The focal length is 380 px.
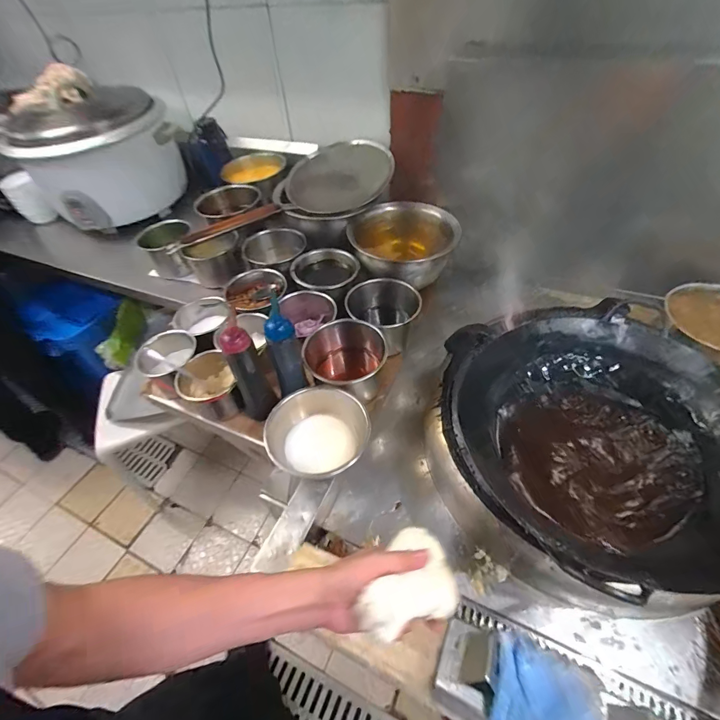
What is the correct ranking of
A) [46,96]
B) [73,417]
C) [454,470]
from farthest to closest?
[73,417] → [46,96] → [454,470]

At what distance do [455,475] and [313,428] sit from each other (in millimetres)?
253

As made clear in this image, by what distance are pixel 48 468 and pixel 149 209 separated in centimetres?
113.6

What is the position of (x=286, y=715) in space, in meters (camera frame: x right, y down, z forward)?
(-0.196, 0.949, 1.007)

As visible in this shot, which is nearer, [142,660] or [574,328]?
[142,660]

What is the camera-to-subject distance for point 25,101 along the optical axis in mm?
1033

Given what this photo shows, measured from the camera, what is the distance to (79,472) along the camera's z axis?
1.52 m

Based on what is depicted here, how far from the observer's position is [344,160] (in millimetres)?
1029

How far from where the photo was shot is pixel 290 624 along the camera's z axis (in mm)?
382

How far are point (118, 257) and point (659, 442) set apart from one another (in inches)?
56.90

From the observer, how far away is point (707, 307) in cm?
75.1

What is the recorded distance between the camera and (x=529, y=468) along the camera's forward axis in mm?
583

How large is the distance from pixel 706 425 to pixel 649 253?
1.859 ft

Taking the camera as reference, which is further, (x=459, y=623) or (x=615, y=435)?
(x=615, y=435)

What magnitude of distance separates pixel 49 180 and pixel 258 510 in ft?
3.96

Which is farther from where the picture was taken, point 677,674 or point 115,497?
point 115,497

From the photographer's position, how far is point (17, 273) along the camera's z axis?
1.27 meters

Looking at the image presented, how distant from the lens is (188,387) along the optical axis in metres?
0.72

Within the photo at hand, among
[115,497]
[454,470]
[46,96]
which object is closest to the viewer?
[454,470]

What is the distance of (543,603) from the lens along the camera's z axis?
0.55 m

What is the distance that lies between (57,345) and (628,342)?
5.205ft

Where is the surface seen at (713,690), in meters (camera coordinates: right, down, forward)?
(0.451, 0.422, 0.481)

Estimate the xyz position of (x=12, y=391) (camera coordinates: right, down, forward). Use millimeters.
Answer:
(-1401, 125, 1519)
